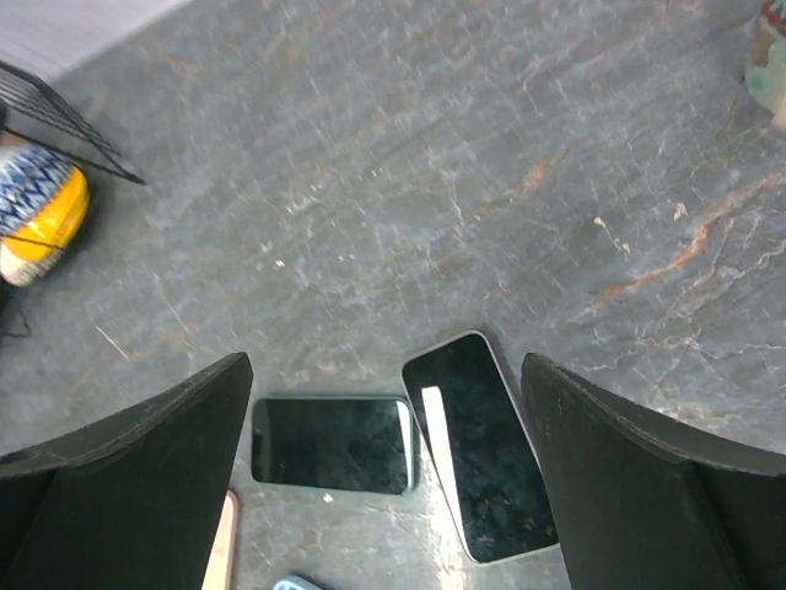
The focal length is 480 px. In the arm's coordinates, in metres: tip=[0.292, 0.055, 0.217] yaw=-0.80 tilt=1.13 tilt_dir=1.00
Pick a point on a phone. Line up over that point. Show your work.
Phone: pixel (468, 418)
Where the gripper would land: (518, 382)
Offset right in the image ≈ -0.034 m
Offset up in the image ≈ -0.024 m
Image right, in the arm's axes = (cos(yaw), sin(yaw)) = (cos(-0.80), sin(-0.80)) = (0.697, -0.717)
Image up, in the arm's axes = (-sin(yaw), cos(yaw)) = (0.717, 0.697)
Move = offset right × image right + offset up × image up = -0.034 × (0.697, -0.717) + (-0.024) × (0.717, 0.697) = (-0.041, 0.008) m
Goal = tip + move = (0.292, 0.055) + (-0.041, 0.008) = (0.251, 0.063) m
Length of the move = √((-0.041)² + 0.008²) = 0.042 m
Lined up before the move (within 0.02 m)? 0.042 ≥ 0.02, so no
